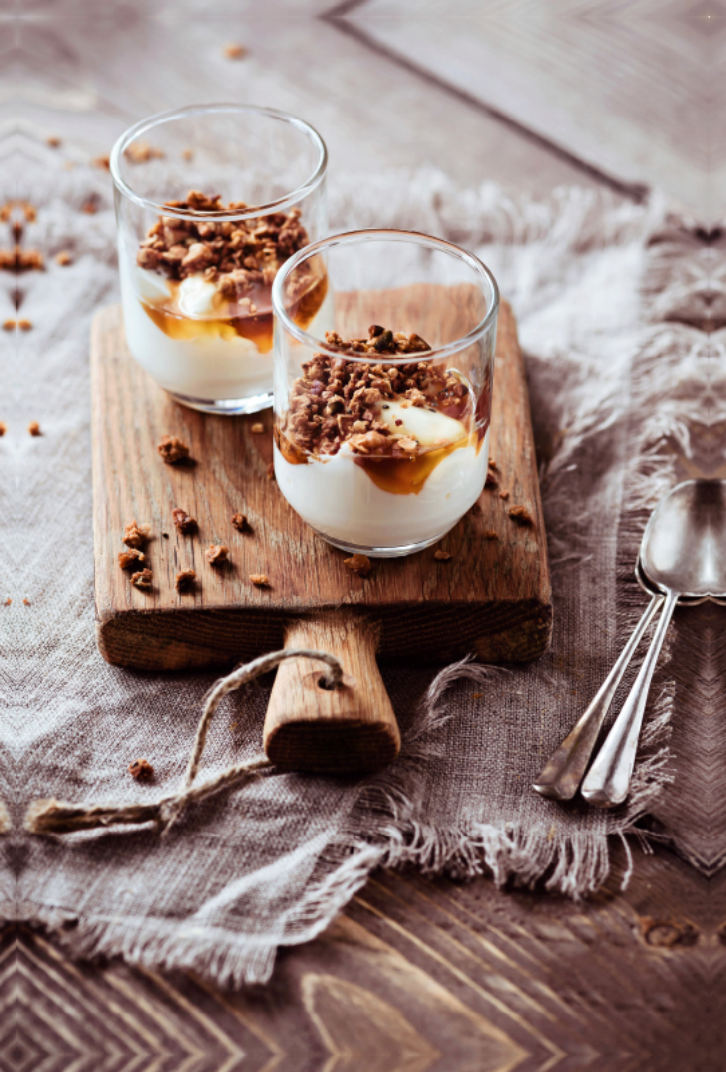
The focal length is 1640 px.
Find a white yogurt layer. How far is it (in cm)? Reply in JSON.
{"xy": [379, 508], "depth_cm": 54.3}
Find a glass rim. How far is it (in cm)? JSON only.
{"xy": [398, 239], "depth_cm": 57.5}
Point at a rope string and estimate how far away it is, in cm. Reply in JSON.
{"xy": [188, 789], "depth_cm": 52.1}
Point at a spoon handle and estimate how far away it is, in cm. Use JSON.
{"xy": [626, 729], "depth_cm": 53.8}
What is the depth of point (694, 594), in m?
0.59
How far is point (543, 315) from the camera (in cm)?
71.8
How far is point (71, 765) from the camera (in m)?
0.54
